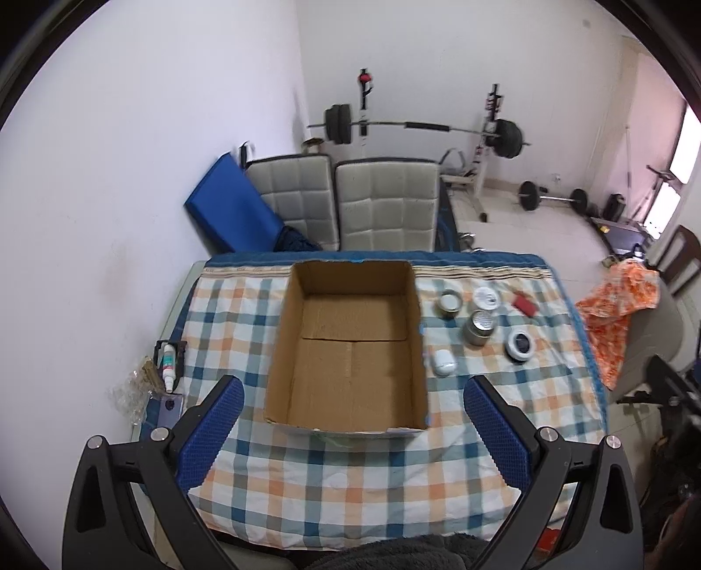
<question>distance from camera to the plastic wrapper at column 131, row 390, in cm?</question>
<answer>46.1 cm</answer>
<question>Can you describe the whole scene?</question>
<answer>A table covered with a checked cloth holds an open, empty box, with several small containers and a red item to its right. Two dark grippers reach in from the bottom of the view. Behind the table are two padded chair backs, a blue panel leaning on the wall, and weightlifting equipment on a pale floor.</answer>
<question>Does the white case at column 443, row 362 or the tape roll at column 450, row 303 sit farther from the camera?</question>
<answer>the tape roll</answer>
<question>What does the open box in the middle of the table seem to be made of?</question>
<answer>Brown cardboard</answer>
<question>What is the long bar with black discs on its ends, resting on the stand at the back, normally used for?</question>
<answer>Lifting weights for exercise</answer>
